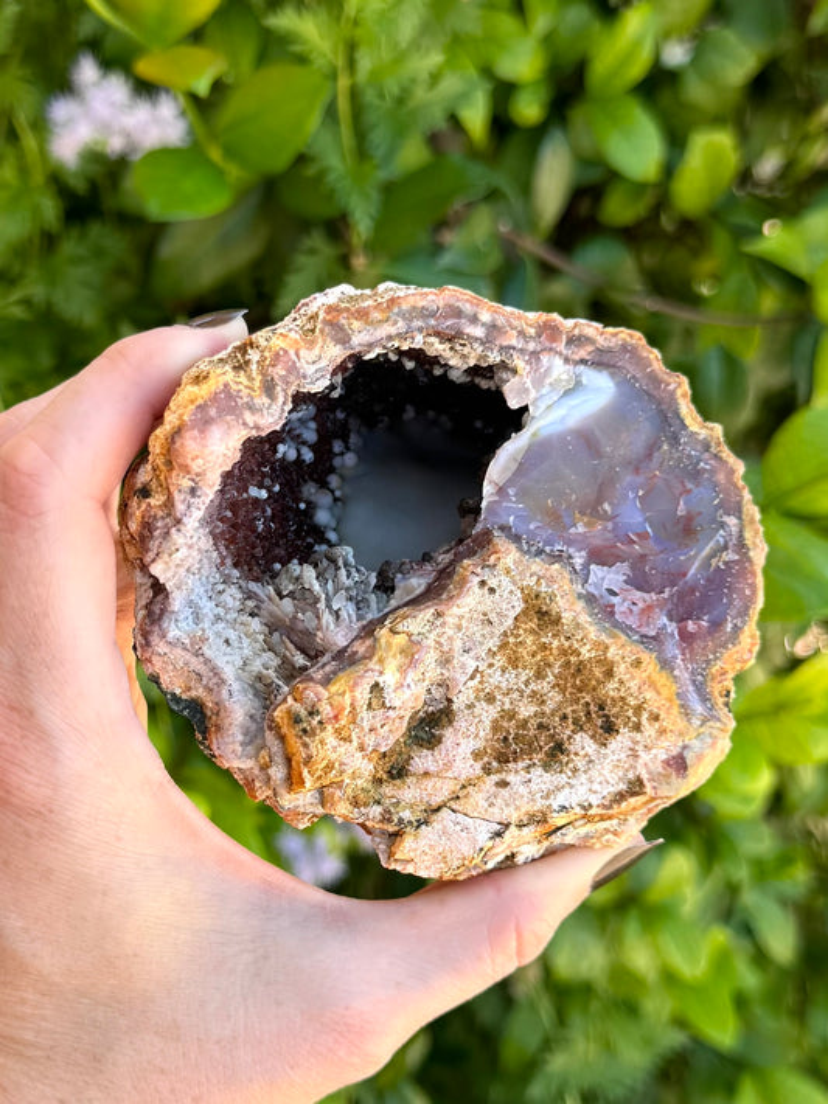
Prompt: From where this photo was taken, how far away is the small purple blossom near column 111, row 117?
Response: 42.3cm from the camera.

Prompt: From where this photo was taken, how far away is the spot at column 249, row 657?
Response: 33.3cm from the camera.

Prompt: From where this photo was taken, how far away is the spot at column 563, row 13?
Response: 45.0cm from the camera.

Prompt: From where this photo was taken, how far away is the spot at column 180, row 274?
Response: 44.7cm from the camera.

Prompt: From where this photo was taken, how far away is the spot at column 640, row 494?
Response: 32.5cm from the camera.

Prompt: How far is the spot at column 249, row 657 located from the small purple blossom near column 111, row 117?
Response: 18.9cm

